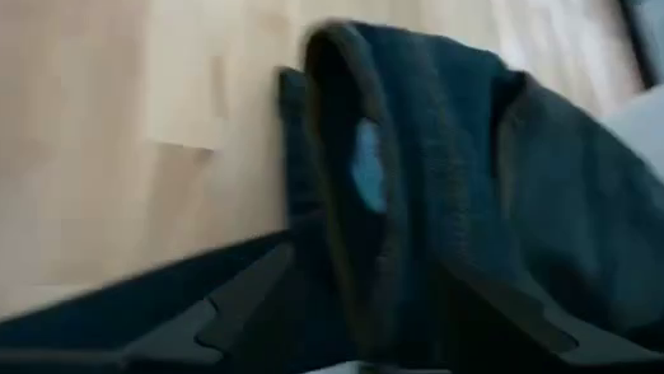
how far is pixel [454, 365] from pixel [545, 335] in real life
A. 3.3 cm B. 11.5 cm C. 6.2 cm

A

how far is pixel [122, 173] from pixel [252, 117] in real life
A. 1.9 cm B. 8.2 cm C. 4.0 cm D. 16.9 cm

B

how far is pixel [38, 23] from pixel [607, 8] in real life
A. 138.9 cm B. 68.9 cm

B

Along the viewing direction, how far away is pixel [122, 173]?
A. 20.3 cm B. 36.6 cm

A

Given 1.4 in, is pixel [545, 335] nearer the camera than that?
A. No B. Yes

A

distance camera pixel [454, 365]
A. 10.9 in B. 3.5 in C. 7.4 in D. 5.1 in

B

